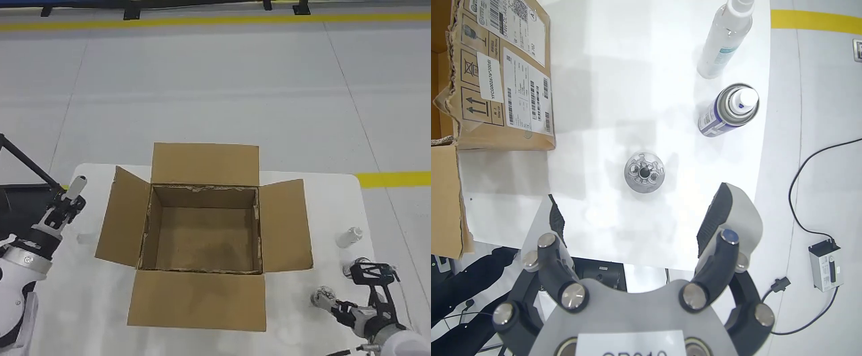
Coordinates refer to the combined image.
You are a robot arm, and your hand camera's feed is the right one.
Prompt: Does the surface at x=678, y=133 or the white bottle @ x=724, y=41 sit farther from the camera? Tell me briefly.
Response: The farther one is the surface at x=678, y=133.

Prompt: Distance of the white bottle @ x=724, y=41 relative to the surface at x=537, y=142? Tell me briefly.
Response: I get 278mm.

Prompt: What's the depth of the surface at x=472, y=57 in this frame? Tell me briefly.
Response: Looks like 146mm.

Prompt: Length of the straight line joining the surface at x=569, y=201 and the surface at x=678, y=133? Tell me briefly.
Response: 236mm or so.

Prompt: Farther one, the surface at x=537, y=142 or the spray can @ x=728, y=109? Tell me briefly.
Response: The surface at x=537, y=142, I'd say.

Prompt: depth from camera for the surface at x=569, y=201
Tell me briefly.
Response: Its depth is about 317mm.

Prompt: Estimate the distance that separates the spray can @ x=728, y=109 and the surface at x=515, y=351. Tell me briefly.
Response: Straight line: 217mm.

